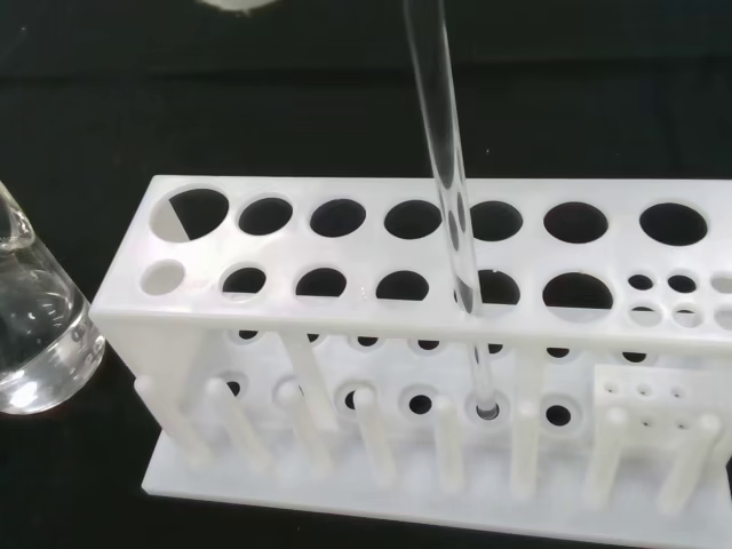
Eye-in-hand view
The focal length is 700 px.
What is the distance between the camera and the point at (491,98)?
about 42.8 centimeters
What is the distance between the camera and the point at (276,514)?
about 28.4 centimeters
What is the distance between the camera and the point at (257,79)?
about 47.4 centimeters
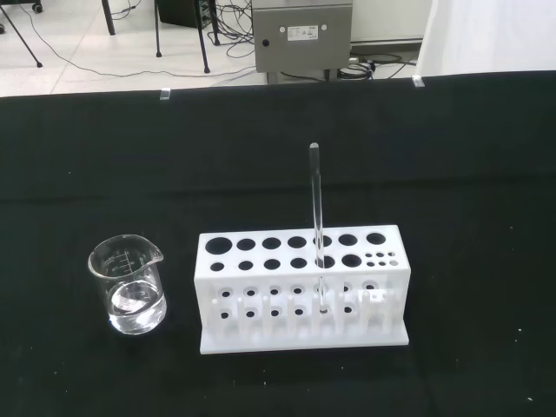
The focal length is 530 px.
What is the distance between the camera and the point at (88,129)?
about 95.7 centimeters
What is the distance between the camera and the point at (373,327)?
about 59.9 centimeters
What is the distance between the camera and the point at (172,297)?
about 65.2 centimeters
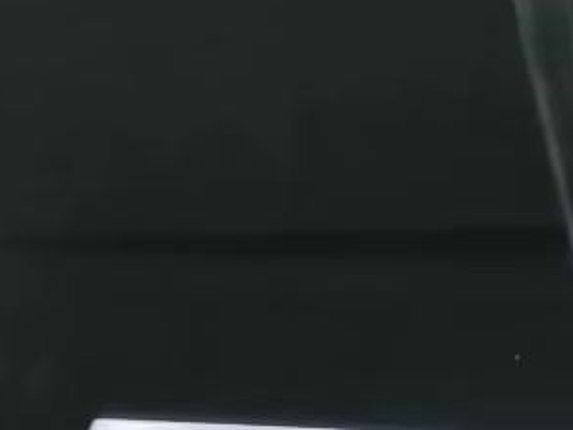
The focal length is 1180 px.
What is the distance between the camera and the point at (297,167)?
about 61.6 centimeters
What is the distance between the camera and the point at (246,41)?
about 72.2 centimeters
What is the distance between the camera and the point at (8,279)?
about 57.8 centimeters
